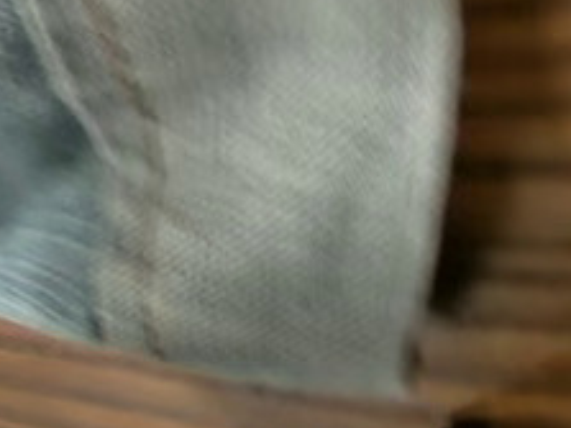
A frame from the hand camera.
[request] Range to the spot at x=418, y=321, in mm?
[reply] approximately 87 millimeters
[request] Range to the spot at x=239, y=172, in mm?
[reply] approximately 80 millimeters
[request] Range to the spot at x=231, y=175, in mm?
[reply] approximately 81 millimeters
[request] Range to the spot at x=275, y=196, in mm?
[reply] approximately 80 millimeters
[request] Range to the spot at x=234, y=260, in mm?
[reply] approximately 88 millimeters
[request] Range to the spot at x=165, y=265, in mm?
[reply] approximately 92 millimeters
